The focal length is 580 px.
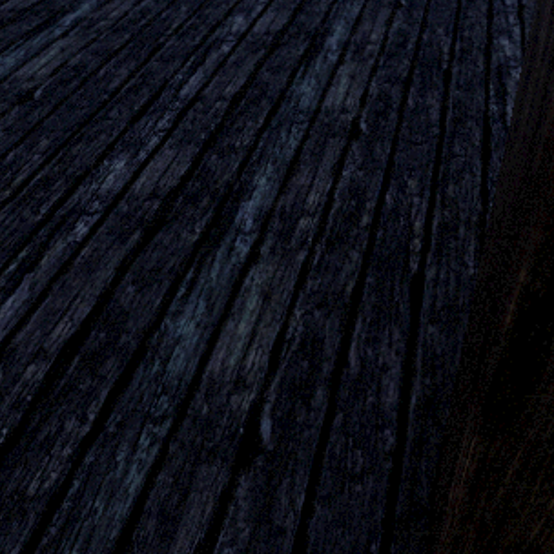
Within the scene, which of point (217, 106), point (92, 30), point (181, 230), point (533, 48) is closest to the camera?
point (533, 48)

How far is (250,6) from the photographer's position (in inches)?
187

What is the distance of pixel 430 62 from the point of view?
3.88 m

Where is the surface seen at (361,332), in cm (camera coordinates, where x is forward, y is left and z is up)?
(224, -34, -22)

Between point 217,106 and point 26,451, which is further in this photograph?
point 217,106

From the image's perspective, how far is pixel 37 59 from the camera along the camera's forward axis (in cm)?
421

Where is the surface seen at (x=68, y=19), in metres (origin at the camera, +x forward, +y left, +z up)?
(4.70, 1.50, 1.92)

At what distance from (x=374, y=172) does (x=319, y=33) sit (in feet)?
5.93

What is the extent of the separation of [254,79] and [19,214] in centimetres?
168

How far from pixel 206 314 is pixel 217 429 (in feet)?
1.75

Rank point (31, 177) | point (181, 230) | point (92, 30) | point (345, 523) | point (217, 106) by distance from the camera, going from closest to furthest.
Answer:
point (345, 523)
point (181, 230)
point (31, 177)
point (217, 106)
point (92, 30)

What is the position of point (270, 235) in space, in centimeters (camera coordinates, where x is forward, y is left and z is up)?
(270, 1, 19)

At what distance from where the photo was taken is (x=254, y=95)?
3678 mm

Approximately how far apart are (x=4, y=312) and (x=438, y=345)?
1.71 m

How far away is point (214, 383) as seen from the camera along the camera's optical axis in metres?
2.14

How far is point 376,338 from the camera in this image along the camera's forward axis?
7.26ft

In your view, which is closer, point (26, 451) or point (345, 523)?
point (345, 523)

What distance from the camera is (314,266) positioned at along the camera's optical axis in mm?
2528

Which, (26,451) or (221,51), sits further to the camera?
(221,51)

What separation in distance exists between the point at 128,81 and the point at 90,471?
272 centimetres

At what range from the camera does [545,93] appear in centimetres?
57

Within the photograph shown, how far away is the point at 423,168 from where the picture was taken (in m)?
2.99

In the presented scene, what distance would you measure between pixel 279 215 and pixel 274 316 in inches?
25.1
